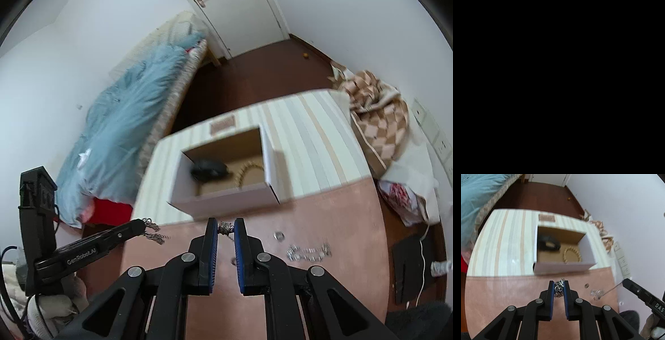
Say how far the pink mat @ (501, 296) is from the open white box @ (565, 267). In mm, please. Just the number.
195
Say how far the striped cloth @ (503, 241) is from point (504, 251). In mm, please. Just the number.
40
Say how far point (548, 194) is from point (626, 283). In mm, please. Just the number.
1788
